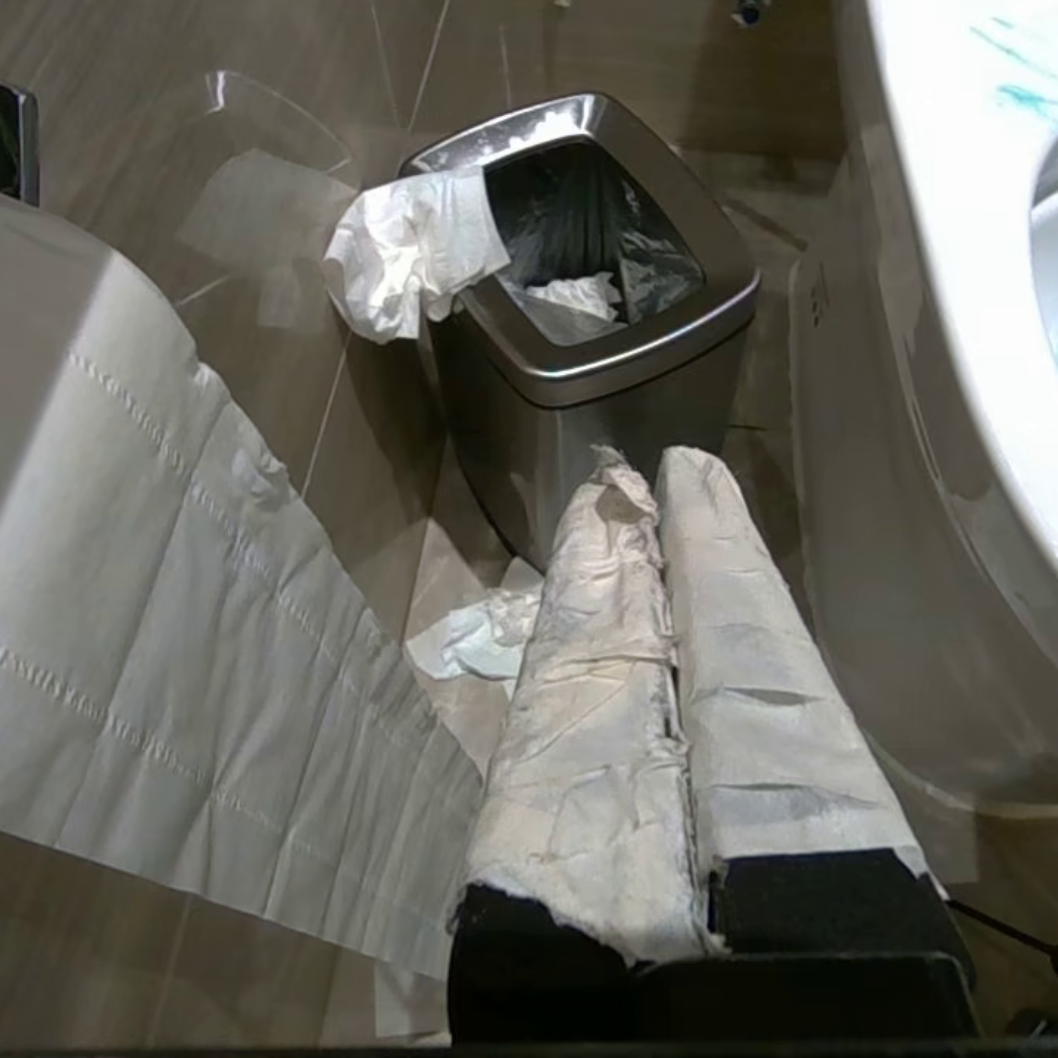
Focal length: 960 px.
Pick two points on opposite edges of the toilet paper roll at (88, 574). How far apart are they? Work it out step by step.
True span ≈ 10.4 cm
Edge pixels: (14, 833), (166, 303)
Span in pixels = sqrt((166 - 14)^2 + (833 - 303)^2) = 551 px
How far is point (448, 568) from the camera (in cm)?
82.3
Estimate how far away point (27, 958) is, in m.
0.318
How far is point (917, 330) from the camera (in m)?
0.435
